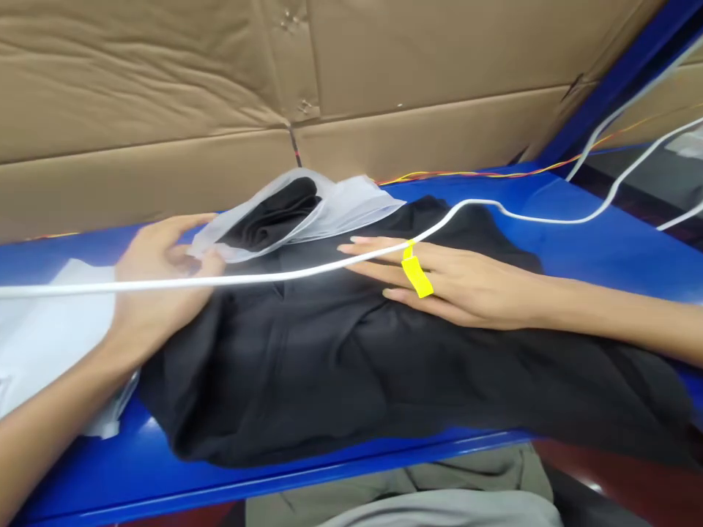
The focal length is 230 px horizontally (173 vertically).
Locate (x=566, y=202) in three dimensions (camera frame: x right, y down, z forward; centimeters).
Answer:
(37.4, -14.4, 44.5)

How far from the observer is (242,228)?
0.731 ft

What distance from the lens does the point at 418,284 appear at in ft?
0.536

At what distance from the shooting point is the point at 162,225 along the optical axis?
18.5 cm

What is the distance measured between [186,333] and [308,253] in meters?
0.148

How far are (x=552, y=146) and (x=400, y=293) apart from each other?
0.428m

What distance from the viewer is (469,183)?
0.400m

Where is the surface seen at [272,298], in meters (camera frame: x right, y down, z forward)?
(-0.073, 0.043, 0.206)

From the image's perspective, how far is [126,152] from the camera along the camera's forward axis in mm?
263

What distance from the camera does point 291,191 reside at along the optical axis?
0.846 ft

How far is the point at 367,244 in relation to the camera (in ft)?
0.687

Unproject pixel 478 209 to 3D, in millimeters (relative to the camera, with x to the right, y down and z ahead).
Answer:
(143, -82, 279)

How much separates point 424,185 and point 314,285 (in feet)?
1.026

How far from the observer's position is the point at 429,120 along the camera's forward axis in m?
0.309

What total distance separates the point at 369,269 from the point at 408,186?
0.284 meters

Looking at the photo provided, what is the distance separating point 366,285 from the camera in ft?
0.713
